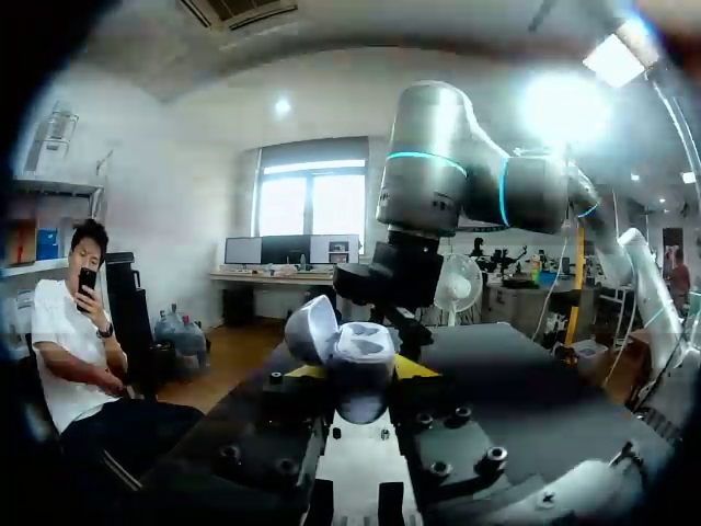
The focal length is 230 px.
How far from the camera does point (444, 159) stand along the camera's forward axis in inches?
7.95

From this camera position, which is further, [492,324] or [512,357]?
[492,324]

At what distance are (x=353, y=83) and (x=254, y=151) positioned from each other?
6.427 ft

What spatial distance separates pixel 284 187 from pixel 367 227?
4.349ft

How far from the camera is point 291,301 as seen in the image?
2924 mm

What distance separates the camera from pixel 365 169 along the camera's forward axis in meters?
2.832

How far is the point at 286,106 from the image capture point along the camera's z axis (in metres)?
1.937

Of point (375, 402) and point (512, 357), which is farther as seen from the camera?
point (512, 357)

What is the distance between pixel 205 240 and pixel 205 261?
25.4cm

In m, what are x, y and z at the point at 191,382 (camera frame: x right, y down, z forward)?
(-1.285, 0.870, 1.233)

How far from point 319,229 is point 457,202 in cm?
286.7

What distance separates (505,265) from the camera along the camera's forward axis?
1675 millimetres

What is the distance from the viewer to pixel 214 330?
7.825 feet

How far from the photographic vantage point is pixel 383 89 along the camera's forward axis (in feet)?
5.716

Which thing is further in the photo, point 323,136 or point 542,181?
point 323,136

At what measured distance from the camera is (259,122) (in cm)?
214.4

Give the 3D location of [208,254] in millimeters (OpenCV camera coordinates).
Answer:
(-1885, -165, 2411)

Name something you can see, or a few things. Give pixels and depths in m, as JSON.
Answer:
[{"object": "case", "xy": [360, 367], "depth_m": 0.091}]
